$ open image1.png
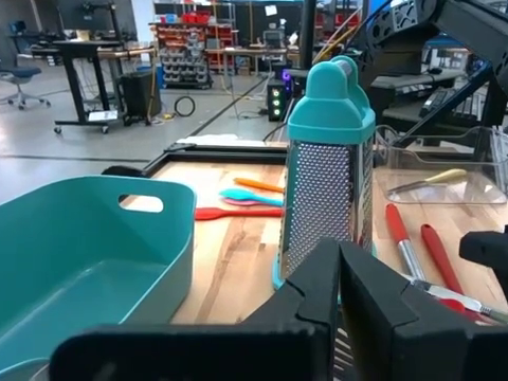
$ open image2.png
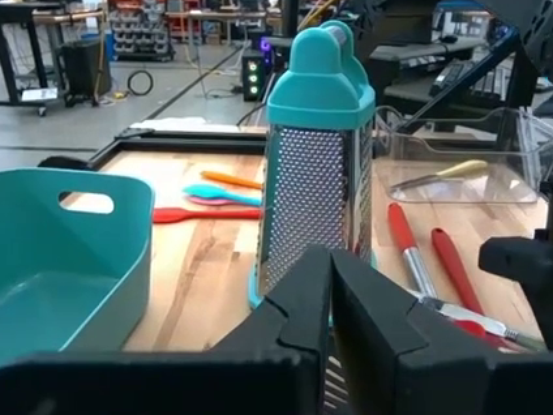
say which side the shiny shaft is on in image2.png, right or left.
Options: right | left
right

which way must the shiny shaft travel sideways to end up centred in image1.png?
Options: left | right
left

